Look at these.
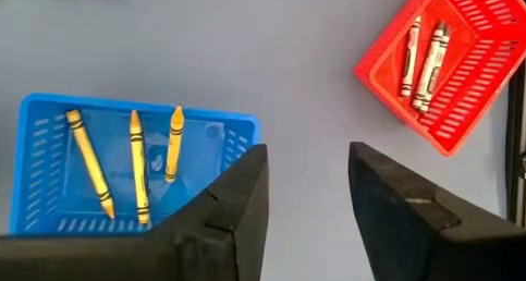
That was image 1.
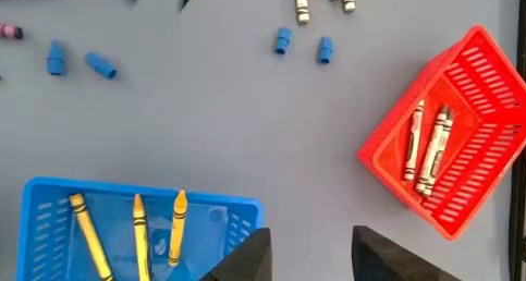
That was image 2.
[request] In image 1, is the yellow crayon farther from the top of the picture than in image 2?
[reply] no
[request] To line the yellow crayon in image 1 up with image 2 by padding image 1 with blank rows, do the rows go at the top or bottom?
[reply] top
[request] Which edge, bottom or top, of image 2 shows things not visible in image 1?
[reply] top
